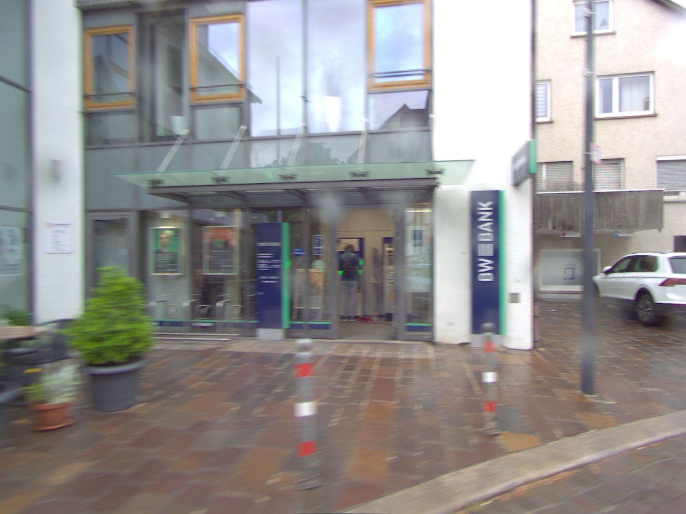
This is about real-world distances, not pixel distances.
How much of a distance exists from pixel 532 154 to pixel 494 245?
1.46 meters

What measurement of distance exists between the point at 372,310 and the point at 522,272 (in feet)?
13.0

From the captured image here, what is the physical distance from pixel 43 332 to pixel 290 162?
570 cm

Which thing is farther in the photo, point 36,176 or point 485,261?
point 36,176

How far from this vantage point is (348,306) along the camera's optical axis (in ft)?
31.8

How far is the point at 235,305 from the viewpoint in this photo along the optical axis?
799 cm

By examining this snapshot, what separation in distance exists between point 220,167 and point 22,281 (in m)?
5.26

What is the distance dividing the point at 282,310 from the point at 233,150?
115 inches

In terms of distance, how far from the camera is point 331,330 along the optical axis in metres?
7.33

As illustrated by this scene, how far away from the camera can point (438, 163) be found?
5.99m

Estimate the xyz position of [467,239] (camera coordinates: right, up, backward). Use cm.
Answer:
(201, 27, -681)

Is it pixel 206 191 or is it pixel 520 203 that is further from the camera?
pixel 206 191

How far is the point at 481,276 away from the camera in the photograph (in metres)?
6.71

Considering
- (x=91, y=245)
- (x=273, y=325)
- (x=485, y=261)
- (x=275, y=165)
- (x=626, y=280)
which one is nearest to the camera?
(x=275, y=165)

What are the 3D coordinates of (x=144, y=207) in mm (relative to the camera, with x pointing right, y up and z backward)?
(-3824, 916, -8134)

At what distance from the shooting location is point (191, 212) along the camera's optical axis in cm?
785

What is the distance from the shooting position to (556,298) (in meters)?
14.1

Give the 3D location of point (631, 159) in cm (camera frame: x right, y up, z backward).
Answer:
(972, 317, -1424)

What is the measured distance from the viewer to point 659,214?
1242cm

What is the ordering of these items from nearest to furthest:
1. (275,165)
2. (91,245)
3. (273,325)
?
1. (275,165)
2. (273,325)
3. (91,245)

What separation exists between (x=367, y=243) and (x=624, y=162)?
1000 cm

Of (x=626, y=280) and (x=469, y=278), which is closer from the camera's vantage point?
(x=469, y=278)

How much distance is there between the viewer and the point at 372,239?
34.8ft
